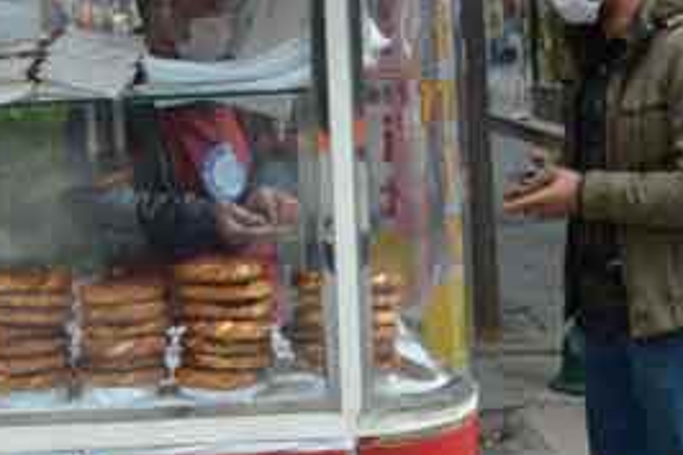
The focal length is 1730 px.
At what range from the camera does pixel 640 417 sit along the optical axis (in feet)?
13.8

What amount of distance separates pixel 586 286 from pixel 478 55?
190 inches

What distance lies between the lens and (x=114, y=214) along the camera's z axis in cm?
378

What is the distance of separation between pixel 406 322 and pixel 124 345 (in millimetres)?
625

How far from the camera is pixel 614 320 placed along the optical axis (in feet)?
13.3

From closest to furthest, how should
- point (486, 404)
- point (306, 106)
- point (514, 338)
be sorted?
point (306, 106), point (486, 404), point (514, 338)

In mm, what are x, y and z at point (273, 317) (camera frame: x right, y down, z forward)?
(-146, 192, 3725)

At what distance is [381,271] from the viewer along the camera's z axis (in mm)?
3720

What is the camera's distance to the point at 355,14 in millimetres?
3488

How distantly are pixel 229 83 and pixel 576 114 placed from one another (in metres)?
0.99

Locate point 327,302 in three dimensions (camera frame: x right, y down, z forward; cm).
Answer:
(-3, 15, 359)

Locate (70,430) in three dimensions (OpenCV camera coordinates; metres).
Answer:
(-0.56, 0.42, 3.58)

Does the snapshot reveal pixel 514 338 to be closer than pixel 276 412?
No

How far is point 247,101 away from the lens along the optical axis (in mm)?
3643

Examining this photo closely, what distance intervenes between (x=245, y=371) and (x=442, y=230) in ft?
1.86

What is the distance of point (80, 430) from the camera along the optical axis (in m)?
3.58

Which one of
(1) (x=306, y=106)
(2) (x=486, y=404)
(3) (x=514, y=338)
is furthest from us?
(3) (x=514, y=338)

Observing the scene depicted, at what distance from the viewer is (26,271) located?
12.4 ft

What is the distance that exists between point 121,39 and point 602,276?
1252 mm

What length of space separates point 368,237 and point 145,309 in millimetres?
525

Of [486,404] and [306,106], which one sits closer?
[306,106]

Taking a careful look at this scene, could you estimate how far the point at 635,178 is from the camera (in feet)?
12.6

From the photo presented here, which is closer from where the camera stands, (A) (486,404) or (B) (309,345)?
(B) (309,345)
